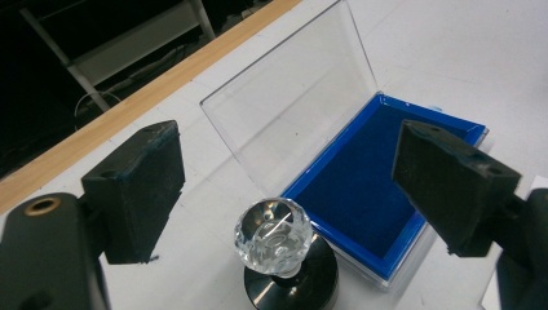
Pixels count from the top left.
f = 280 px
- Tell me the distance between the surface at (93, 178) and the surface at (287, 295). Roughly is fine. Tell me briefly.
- They're about 11cm apart.
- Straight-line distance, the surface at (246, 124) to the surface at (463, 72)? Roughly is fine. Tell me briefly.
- They're about 22cm apart.
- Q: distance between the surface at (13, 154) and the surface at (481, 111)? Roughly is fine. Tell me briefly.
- The distance is about 176cm.
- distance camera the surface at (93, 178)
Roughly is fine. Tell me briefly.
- 7cm from the camera.
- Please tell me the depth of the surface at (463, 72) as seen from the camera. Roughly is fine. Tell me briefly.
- Close to 26cm.
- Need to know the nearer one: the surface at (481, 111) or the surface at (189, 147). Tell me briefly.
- The surface at (481, 111) is the nearer one.
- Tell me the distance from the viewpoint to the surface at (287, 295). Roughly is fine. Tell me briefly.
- About 14cm from the camera.
